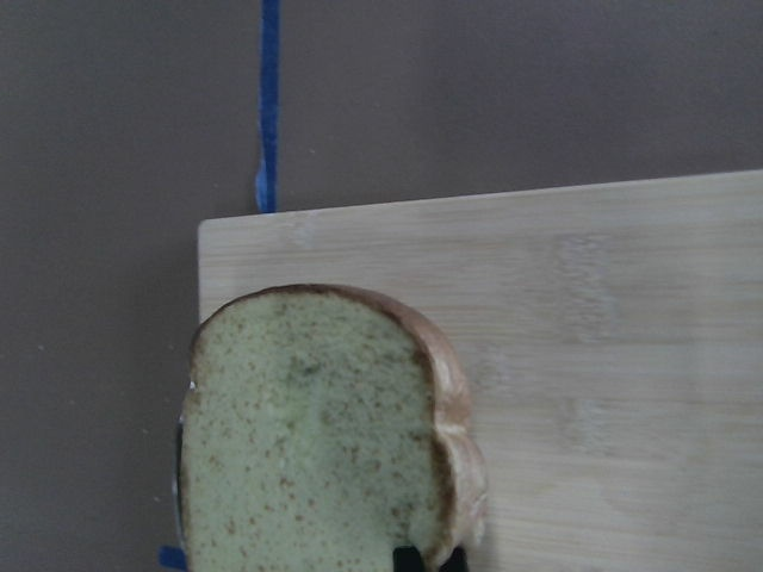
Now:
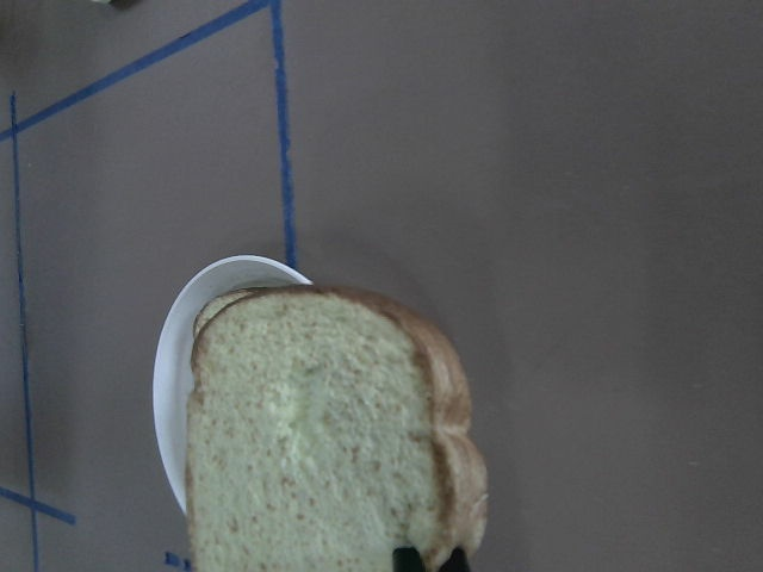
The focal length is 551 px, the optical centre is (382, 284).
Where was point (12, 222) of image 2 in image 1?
out of view
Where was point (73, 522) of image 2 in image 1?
out of view
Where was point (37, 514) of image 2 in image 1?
out of view
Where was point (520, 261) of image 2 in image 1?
out of view
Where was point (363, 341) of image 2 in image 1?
moved
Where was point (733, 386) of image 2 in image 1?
[16, 241]
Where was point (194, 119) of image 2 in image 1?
out of view
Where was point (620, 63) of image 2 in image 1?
out of view
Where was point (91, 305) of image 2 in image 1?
out of view
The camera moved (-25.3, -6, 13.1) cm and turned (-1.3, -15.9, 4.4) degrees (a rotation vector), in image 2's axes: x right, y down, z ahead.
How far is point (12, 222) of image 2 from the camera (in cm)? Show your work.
Same point in image 1: out of view, so can't triangulate
Depth ≈ 60.1 cm
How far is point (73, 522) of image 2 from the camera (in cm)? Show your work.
Same point in image 1: out of view, so can't triangulate
Depth ≈ 53.3 cm
